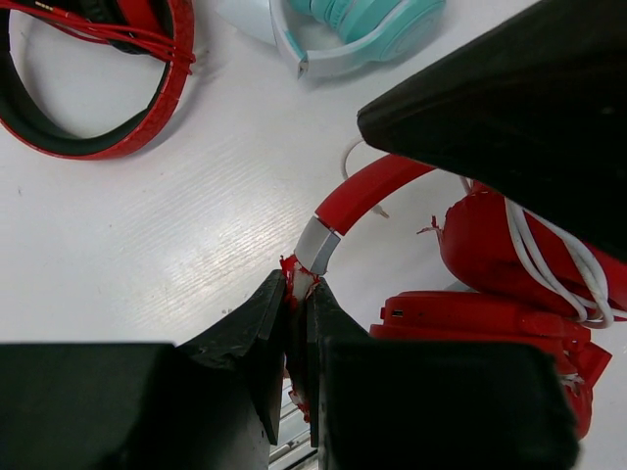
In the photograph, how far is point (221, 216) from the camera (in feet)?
1.080

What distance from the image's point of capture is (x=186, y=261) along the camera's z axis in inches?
13.05

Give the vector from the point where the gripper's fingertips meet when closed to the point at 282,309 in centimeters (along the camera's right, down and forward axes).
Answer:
(-0.3, 0.4, -4.0)

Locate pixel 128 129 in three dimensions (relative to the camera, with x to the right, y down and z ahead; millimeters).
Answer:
(-141, -83, 291)

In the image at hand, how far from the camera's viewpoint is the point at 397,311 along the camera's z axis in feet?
0.483

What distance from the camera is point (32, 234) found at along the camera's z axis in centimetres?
33.5

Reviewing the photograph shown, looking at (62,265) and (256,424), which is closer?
(256,424)

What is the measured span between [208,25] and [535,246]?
12.51 inches

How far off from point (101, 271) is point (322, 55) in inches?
10.11

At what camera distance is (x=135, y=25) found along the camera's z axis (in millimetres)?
264

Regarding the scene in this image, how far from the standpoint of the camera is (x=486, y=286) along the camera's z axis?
0.463ft

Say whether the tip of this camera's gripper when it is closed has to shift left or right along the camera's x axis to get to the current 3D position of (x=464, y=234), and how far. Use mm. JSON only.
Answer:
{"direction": "right", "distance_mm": 61}

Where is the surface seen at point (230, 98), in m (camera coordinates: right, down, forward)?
(-0.070, -0.119, 0.326)

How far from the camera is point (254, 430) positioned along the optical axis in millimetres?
68

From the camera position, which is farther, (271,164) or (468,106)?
(271,164)

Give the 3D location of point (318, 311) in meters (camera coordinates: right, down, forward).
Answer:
(0.001, 0.019, 0.100)

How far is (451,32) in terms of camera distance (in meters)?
0.318

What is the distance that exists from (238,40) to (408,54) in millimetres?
144

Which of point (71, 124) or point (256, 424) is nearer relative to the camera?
point (256, 424)

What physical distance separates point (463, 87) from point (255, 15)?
0.847 feet

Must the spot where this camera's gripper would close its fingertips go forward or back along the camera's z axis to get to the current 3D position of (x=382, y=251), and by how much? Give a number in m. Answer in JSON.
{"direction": "forward", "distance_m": 0.176}

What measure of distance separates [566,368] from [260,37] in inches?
10.91

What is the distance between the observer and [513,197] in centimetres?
8.1

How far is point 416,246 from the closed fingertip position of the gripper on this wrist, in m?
0.199

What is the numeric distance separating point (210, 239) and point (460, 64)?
29.2 cm
